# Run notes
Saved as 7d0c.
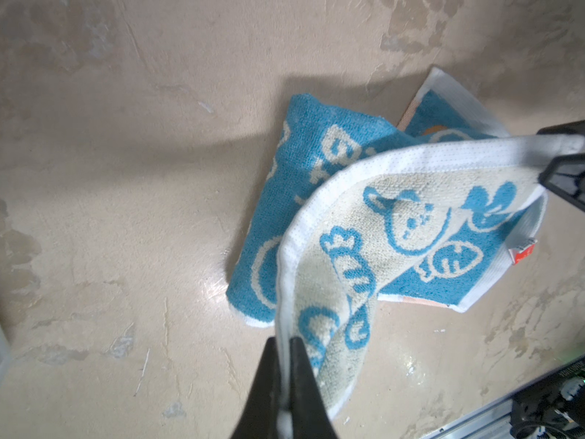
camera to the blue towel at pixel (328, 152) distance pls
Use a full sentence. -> The camera sees the blue towel at pixel (328, 152) at a depth of 13.6 centimetres.
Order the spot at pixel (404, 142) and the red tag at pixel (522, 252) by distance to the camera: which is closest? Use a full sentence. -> Of the spot at pixel (404, 142) and the red tag at pixel (522, 252), nearest the camera position is the spot at pixel (404, 142).
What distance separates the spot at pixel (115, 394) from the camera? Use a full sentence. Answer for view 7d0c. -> The z-distance from the camera to the spot at pixel (115, 394) is 17.8 centimetres.
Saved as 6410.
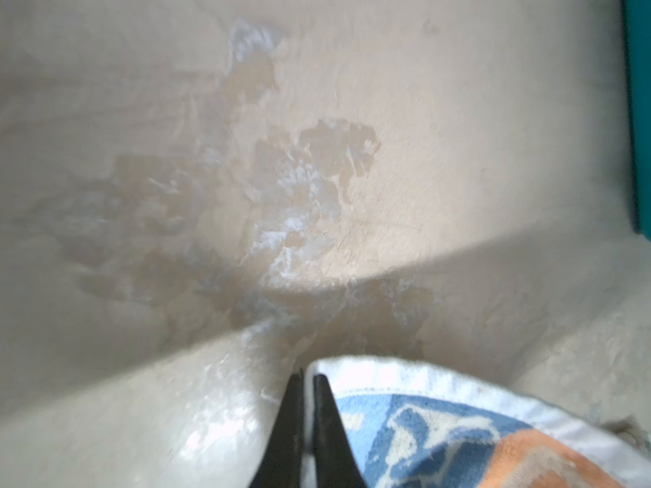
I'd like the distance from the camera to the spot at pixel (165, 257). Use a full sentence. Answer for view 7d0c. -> The camera sees the spot at pixel (165, 257) at a depth of 16.0 centimetres.
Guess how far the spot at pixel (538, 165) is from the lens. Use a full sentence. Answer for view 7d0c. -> Seen from the camera, the spot at pixel (538, 165) lies at a depth of 14.4 centimetres.
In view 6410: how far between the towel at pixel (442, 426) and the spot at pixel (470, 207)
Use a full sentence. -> The towel at pixel (442, 426) and the spot at pixel (470, 207) sit about 10.5 centimetres from each other.
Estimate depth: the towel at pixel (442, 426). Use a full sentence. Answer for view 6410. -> The distance between the lens and the towel at pixel (442, 426) is 13.4 centimetres.
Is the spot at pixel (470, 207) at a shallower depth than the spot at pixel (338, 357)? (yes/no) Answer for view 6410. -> no
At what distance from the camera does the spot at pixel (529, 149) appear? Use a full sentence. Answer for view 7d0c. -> From the look of it, the spot at pixel (529, 149) is 14.1 centimetres from the camera.
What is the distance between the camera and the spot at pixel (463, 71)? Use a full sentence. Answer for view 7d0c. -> The picture puts the spot at pixel (463, 71) at a depth of 18.2 centimetres.
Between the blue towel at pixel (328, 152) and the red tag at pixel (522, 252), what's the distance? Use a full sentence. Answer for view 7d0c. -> The distance of the blue towel at pixel (328, 152) from the red tag at pixel (522, 252) is about 19.7 centimetres.
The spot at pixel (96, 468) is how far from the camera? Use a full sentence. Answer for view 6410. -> The spot at pixel (96, 468) appears at a camera distance of 9.7 centimetres.
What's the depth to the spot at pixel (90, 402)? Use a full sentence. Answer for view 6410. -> The depth of the spot at pixel (90, 402) is 9.4 centimetres.
